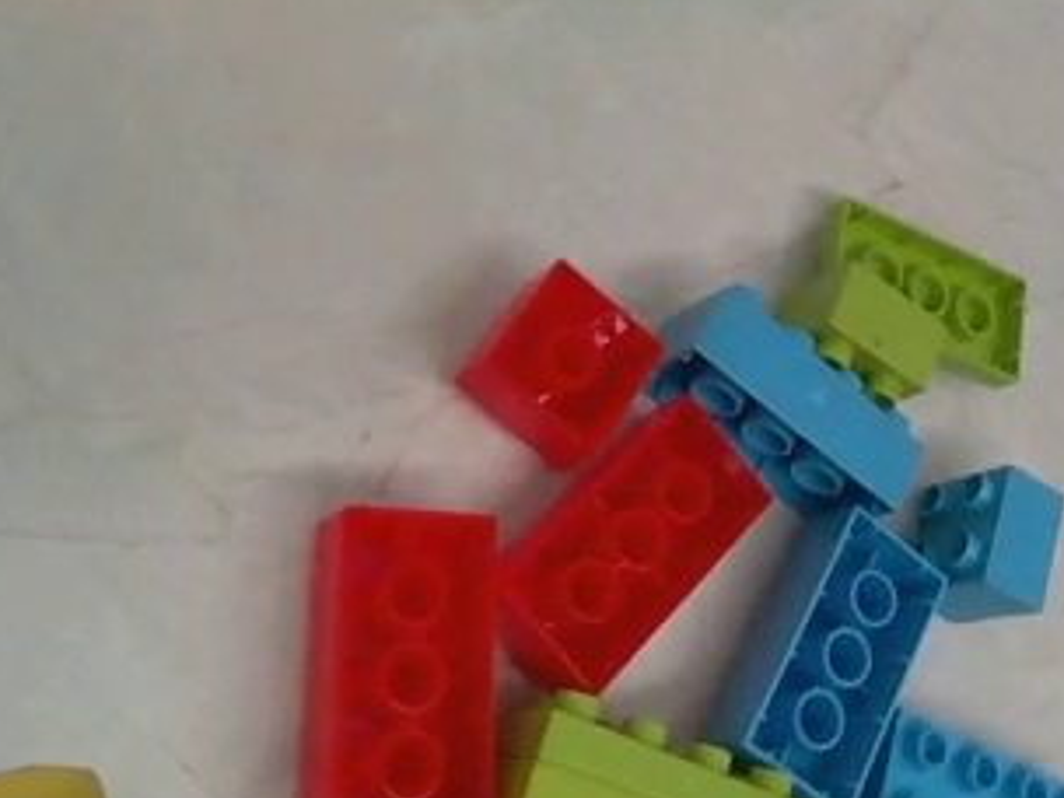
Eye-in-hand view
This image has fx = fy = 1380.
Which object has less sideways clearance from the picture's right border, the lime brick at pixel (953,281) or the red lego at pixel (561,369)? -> The lime brick.
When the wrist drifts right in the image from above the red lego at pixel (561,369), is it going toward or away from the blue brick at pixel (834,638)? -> Toward.
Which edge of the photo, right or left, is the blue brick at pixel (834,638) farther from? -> Left.
